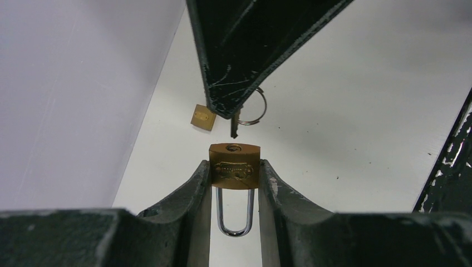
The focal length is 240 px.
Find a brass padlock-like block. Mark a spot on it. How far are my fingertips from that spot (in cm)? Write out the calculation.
Where the fingertips would meet: pixel (236, 164), depth ~ 14.9 cm
Brass padlock-like block: pixel (235, 158), depth ~ 13.6 cm
Forward = object depth - fingertip depth = 13.6 - 14.9 = -1.3 cm
Right of the fingertips ~ -0.1 cm
Down from the fingertips ~ -0.5 cm
Straight-line distance = sqrt(forward**2 + right**2 + down**2) = sqrt((-1.3)**2 + (-0.1)**2 + (-0.5)**2) = 1.4 cm
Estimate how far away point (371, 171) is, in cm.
33.5
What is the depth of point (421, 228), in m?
0.032
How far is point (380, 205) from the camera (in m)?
0.320
